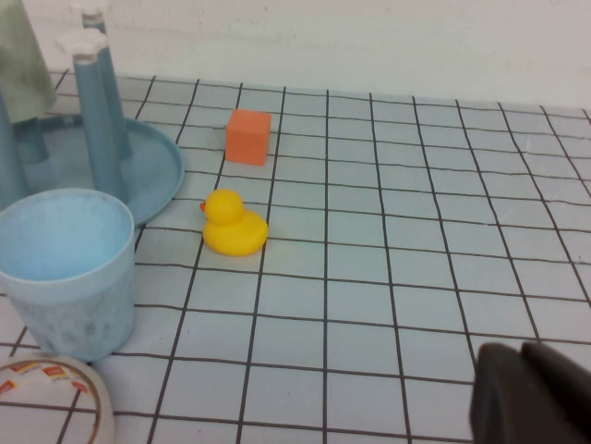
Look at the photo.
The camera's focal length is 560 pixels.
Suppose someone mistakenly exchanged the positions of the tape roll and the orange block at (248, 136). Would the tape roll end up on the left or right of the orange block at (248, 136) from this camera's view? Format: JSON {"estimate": "right"}
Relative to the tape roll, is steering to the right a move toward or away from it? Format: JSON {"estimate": "away from"}
